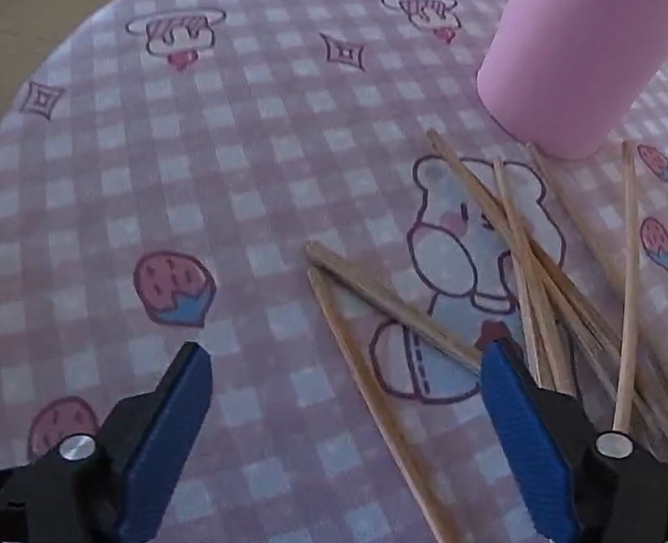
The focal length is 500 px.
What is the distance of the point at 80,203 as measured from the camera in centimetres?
17.3

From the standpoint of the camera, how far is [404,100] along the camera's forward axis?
0.762ft

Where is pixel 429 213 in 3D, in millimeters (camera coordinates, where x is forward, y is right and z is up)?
(201, 39, 23)

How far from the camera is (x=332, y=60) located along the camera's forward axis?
0.778 feet

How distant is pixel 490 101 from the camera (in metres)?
0.24

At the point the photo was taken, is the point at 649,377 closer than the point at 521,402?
No

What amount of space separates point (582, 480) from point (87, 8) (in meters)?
1.63

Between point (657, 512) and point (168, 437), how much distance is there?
83 millimetres

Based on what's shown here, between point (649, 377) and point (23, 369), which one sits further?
point (649, 377)

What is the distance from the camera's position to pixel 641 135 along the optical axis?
264mm

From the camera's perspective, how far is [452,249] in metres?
0.20

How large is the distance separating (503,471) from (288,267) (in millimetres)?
105

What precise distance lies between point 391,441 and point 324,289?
5.7cm

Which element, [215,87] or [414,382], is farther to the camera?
[215,87]

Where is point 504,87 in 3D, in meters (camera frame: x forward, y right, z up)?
(0.225, 0.084, 0.089)

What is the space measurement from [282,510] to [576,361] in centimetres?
12.4

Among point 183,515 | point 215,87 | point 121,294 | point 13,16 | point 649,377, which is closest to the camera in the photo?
point 183,515

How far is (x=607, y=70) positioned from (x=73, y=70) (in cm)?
24.9

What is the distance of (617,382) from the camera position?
0.17m

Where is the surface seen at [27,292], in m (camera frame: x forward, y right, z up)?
(0.153, -0.108, -0.010)

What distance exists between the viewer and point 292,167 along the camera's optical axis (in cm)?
20.0

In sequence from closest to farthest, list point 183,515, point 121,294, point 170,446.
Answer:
point 170,446
point 183,515
point 121,294

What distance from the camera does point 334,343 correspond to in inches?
6.61
